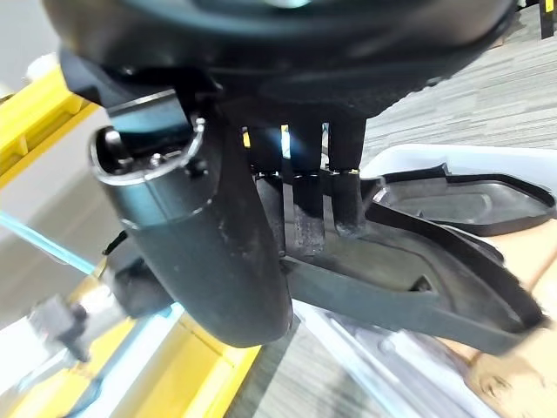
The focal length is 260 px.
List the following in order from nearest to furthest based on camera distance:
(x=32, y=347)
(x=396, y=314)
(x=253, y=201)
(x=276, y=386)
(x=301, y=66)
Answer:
(x=301, y=66), (x=253, y=201), (x=396, y=314), (x=32, y=347), (x=276, y=386)

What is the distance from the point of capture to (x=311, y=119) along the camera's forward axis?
79 mm

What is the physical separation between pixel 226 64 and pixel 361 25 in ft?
0.08

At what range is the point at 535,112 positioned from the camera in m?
0.82

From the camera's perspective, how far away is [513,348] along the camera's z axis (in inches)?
5.24

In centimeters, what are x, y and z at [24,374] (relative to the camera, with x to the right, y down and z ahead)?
(-23.2, 14.7, 23.8)

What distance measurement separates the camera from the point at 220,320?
0.269ft

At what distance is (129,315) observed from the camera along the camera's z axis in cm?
27.4

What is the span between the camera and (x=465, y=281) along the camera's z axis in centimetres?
14.5

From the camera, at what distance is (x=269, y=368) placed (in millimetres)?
838

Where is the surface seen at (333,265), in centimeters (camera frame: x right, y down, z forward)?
(2.7, 2.3, 12.2)

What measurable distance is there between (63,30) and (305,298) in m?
0.11

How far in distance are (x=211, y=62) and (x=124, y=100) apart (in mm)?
21

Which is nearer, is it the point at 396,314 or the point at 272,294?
the point at 272,294

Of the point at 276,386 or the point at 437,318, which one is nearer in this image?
the point at 437,318

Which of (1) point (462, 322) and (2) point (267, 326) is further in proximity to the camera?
(1) point (462, 322)

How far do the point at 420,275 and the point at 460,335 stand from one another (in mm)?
34

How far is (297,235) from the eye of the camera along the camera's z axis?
0.13m

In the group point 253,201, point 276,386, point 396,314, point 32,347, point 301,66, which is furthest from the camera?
point 276,386

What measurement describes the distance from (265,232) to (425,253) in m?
0.12

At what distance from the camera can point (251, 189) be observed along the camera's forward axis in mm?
71

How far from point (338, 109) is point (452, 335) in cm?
12.4

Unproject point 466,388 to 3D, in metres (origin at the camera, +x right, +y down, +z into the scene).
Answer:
(0.186, 0.170, 0.255)
